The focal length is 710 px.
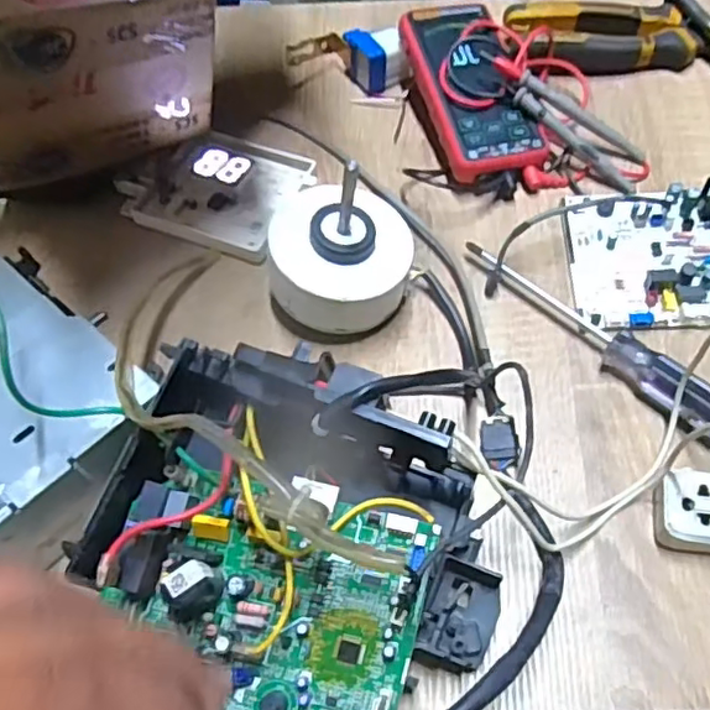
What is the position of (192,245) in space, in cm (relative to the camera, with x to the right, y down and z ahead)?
(-11.2, -7.3, 52.7)

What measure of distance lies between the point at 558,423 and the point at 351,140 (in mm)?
283

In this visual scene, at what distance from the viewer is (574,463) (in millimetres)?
417

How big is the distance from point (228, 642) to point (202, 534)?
55mm

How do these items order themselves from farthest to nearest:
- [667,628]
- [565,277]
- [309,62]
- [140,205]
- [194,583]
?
[309,62] > [140,205] > [565,277] > [667,628] > [194,583]

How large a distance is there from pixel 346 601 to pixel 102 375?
187mm

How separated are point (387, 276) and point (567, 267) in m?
0.135

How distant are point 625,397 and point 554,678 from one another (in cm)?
18.1

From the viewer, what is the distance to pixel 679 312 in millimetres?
456

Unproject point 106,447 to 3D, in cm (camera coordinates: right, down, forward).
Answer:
(-13.0, 5.2, 39.0)

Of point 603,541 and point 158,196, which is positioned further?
point 158,196

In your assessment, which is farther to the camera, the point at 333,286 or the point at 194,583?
the point at 333,286

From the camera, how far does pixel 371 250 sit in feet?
1.478

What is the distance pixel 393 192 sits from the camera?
0.546 metres

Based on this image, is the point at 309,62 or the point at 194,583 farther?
the point at 309,62

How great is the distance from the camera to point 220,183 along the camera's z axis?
0.546 m

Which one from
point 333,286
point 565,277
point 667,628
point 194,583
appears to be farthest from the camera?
point 565,277

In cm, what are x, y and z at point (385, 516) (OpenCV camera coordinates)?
(1.6, 8.3, 34.8)

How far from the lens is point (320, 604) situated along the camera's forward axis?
343 mm

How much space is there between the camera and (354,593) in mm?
343

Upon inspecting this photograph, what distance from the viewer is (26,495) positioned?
0.367 meters

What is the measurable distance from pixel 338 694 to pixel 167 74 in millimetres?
398

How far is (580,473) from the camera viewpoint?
1.352 feet
